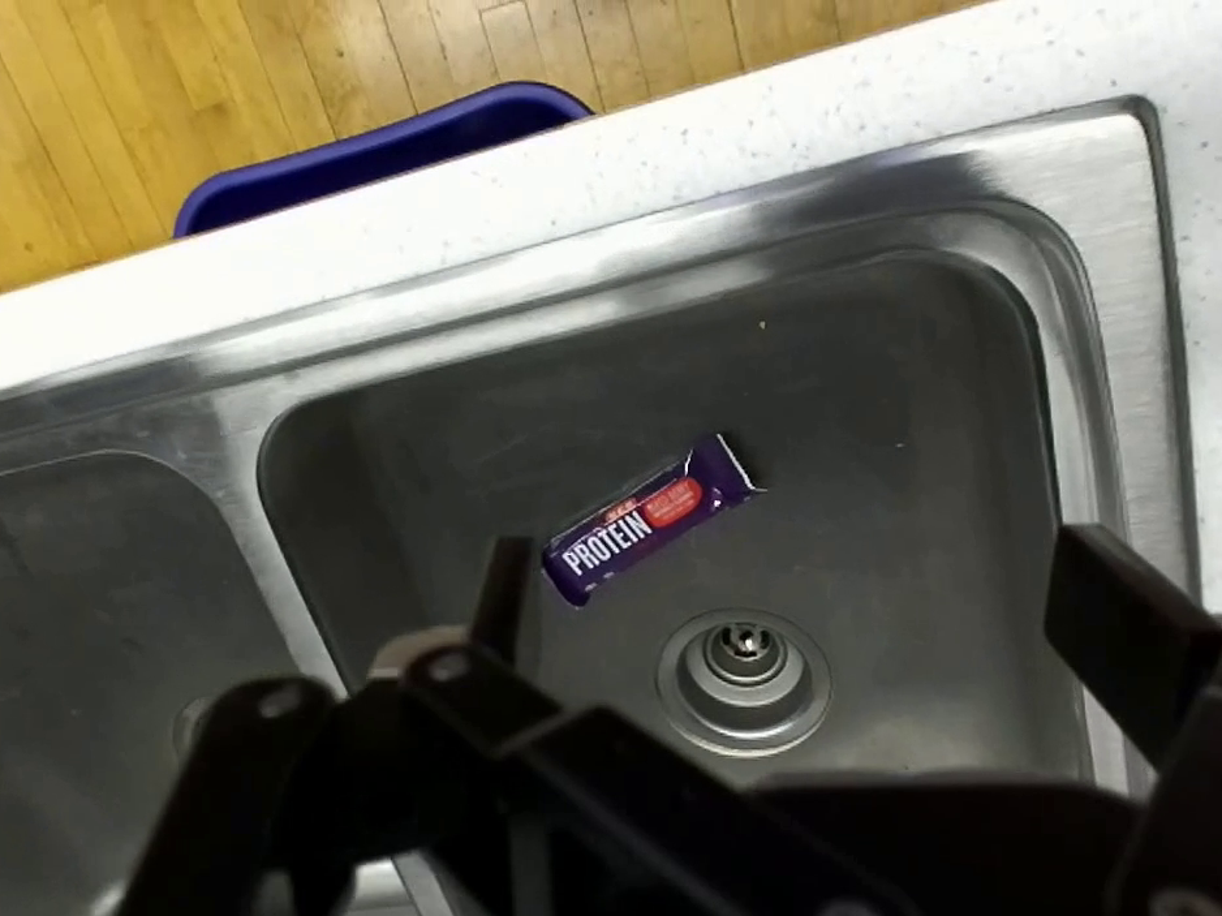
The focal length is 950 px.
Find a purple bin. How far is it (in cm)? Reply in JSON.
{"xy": [371, 155], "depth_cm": 75.5}
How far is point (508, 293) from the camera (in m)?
0.40
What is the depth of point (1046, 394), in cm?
38.6
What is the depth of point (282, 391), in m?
0.43
